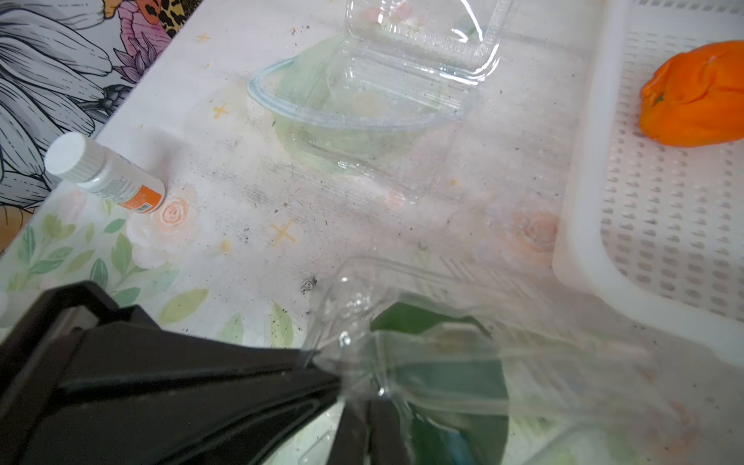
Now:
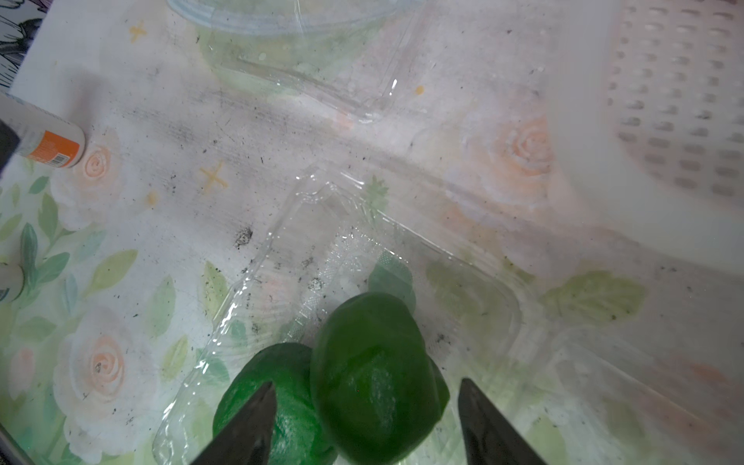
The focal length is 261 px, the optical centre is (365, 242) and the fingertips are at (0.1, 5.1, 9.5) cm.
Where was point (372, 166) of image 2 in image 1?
[418, 235]
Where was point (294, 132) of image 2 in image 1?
[354, 203]
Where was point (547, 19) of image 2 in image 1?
[543, 144]
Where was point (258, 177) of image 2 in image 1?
[322, 236]
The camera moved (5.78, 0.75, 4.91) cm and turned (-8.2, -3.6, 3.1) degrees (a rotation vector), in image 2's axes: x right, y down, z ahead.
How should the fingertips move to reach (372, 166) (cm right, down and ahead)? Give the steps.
In image 1: (418, 235)
Lens distortion: small
Corrected for the turn = (418, 235) rotated by (8.2, 3.6, -3.1) degrees = (435, 193)
Shift in x = 435 − 372 = 63 px
Pixels from centre = 435 − 365 = 70 px
Depth = (focal length × move right − pixels from centre × move ahead) ÷ shift = (261 × 5.78 − 70 × 4.91) ÷ 63 = (1508.58 − 343.7) ÷ 63 = 1164.88 ÷ 63 = 18.5 cm
Right of the camera ≈ 0.5 cm
Down from the camera ≈ -5.0 cm
From the fingertips = (right, down, depth) − fingertips = (0.5, -5.0, 18.5) − (0.1, 5.1, 9.5) = (0.4, -10.1, 9.0) cm
Between the fingers? no
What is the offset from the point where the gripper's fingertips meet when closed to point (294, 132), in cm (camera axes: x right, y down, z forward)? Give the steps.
In image 1: (354, 203)
Lens distortion: small
Corrected for the turn = (354, 203) rotated by (8.2, 3.6, -3.1) degrees = (367, 164)
Shift in x = 367 − 294 = 73 px
Pixels from centre = 367 − 365 = 2 px
Depth = (focal length × move right − pixels from centre × move ahead) ÷ shift = (261 × 5.78 − 2 × 4.91) ÷ 73 = (1508.58 − 9.82) ÷ 73 = 1498.76 ÷ 73 = 20.5 cm
Right of the camera ≈ -5.5 cm
Down from the camera ≈ -8.0 cm
From the fingertips = (right, down, depth) − fingertips = (-5.5, -8.0, 20.5) − (0.1, 5.1, 9.5) = (-5.6, -13.1, 11.0) cm
Between the fingers? no
